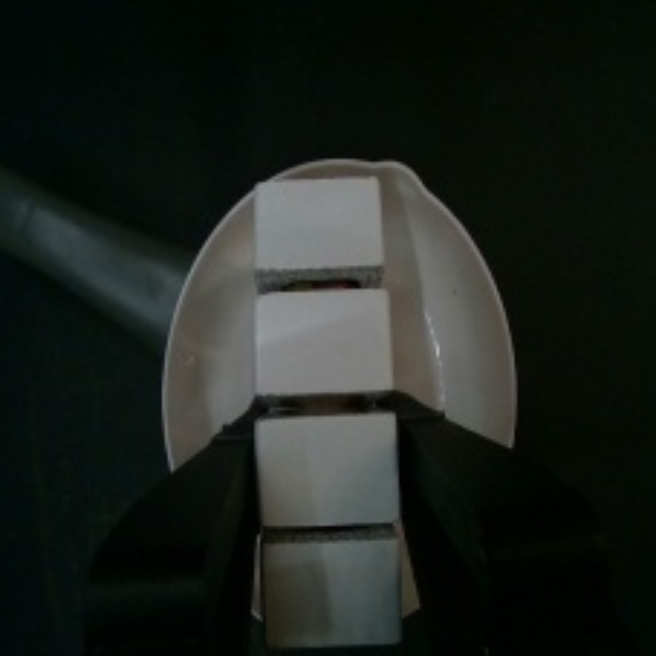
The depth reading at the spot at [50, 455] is 216 mm.
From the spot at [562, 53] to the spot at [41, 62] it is 259 mm.
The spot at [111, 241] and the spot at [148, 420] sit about 66 mm from each other.
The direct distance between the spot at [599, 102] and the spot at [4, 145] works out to 295 mm.
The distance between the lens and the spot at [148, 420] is 217 mm.
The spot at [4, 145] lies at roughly 224 mm from the camera.
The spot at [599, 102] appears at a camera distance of 223 mm.
